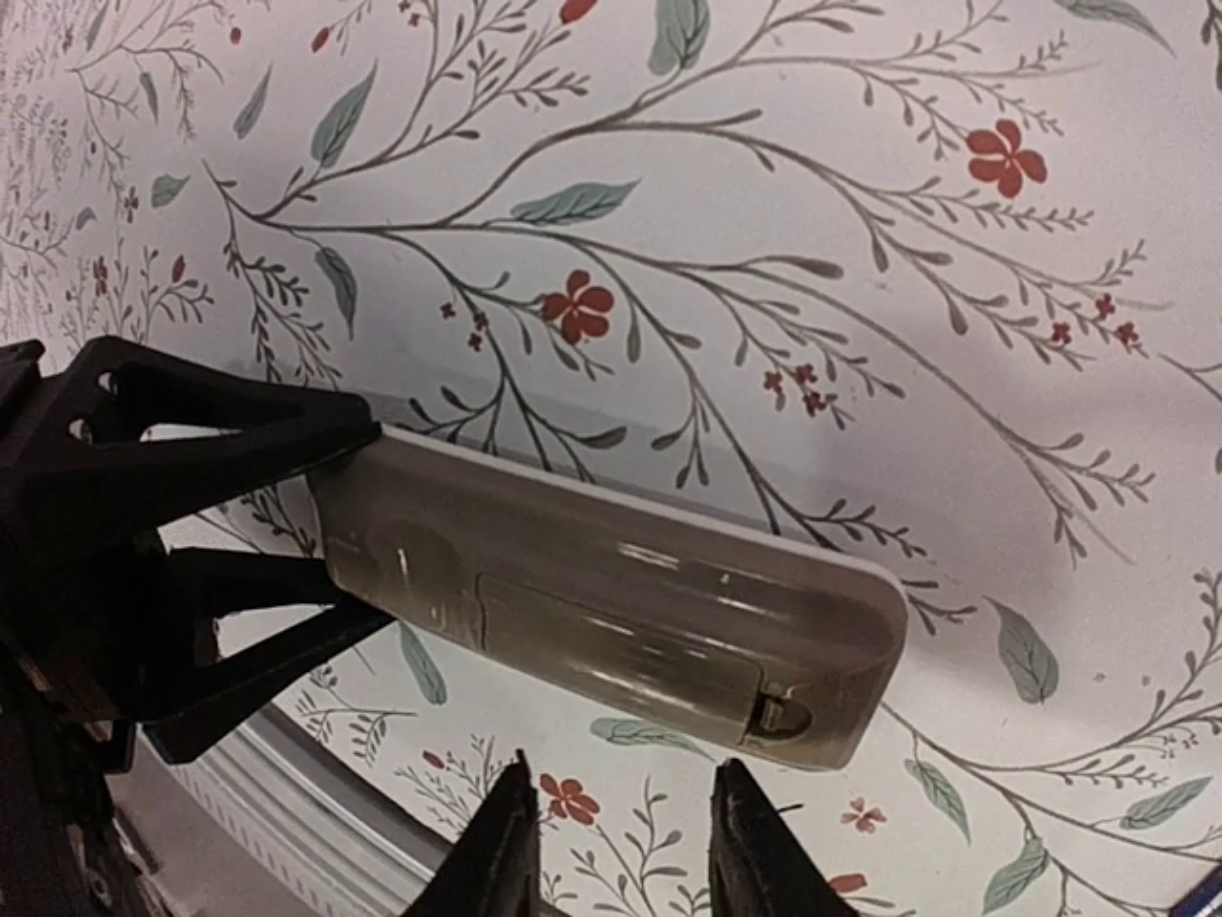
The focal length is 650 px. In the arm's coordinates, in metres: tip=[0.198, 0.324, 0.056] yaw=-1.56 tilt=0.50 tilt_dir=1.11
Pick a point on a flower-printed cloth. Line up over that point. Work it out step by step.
Flower-printed cloth: at (846, 276)
Spot straight below the gripper: (677, 709)
Error right in the picture ~ 0.024 m
Error up in the picture ~ 0.077 m
Picture right, in the arm's axes = (cos(yaw), sin(yaw)) = (cos(-1.56), sin(-1.56)) = (0.011, -1.000)
Picture up, in the arm's axes = (-sin(yaw), cos(yaw)) = (1.000, 0.011)
Move = error right * picture right + error up * picture up = 0.024 * (0.011, -1.000) + 0.077 * (1.000, 0.011) = (0.077, -0.023) m
New position = tip + move = (0.198, 0.324) + (0.077, -0.023) = (0.275, 0.301) m
Length of the move = sqrt(0.077**2 + (-0.023)**2) = 0.080 m
Lined up already (within 0.02 m)? 0.080 >= 0.02, so no
